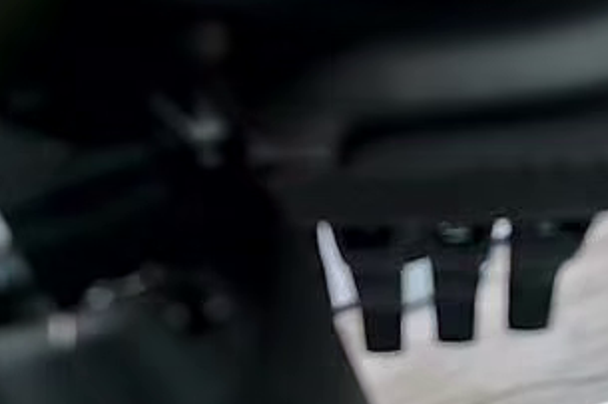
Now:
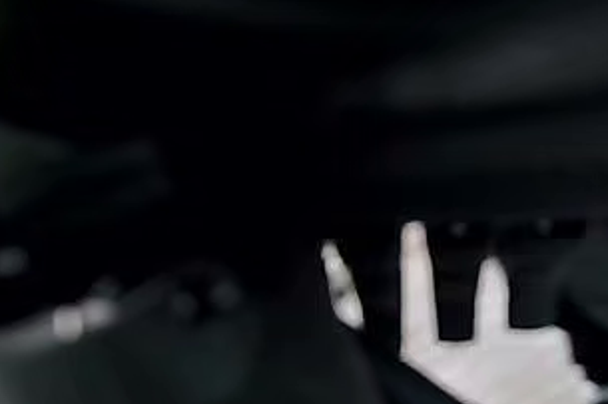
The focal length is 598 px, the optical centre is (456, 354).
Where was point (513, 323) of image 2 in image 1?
on the gripper
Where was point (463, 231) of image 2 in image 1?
on the gripper
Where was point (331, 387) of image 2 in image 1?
on the gripper
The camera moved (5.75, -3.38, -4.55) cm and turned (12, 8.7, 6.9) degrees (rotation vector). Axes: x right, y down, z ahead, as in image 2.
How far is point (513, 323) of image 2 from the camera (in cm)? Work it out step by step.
In image 1: it moves with the camera, so can't triangulate
Depth by eye ≈ 12.0 cm
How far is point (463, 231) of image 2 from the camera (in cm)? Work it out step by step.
In image 1: it moves with the camera, so can't triangulate
Depth by eye ≈ 9.4 cm
